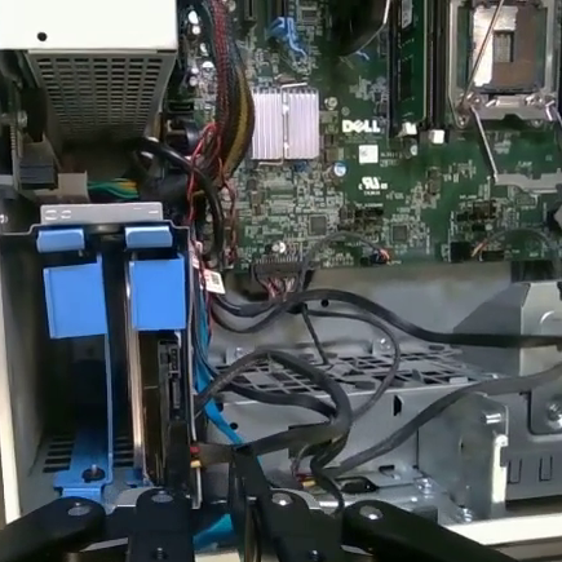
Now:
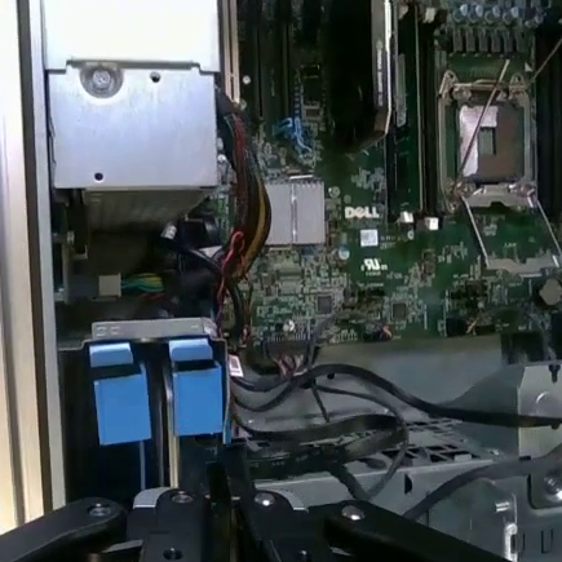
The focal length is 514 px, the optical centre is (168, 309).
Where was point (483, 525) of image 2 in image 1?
[473, 441]
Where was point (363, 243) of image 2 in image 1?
[362, 160]
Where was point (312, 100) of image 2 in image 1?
[308, 0]
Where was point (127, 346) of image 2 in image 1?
[79, 232]
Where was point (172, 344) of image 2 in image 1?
[128, 230]
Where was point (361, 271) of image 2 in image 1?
[358, 191]
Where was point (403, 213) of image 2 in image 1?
[406, 125]
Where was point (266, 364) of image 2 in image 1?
[255, 290]
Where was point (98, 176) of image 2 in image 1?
[42, 36]
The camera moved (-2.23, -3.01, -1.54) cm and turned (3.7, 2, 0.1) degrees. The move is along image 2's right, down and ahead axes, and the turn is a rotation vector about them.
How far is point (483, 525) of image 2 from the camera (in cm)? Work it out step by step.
In image 1: (473, 441)
Lens distortion: small
Without the rotation = (473, 441) rotated by (-3.7, -2, -0.1) degrees = (455, 473)
Shift in y = 473 - 525 = -52 px
Pixels from centre = 473 - 309 = 164 px
Depth = (focal length · move down - pixels from centre · move ahead) / shift = (514 · (-3.01) - 164 · (-1.54)) / (-52) = (-1547.14 - (-252.56)) / (-52) = -1294.58 / (-52) = 24.9 cm
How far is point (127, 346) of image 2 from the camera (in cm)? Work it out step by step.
In image 1: (79, 232)
Lens distortion: small
Without the rotation = (79, 232) rotated by (-3.7, -2, -0.1) degrees = (61, 265)
Shift in y = 265 - 346 = -81 px
Pixels from centre = 265 - 309 = -44 px
Depth = (focal length · move down - pixels from centre · move ahead) / shift = (514 · (-3.01) - (-44) · (-1.54)) / (-81) = (-1547.14 - 67.76) / (-81) = -1614.9 / (-81) = 19.9 cm
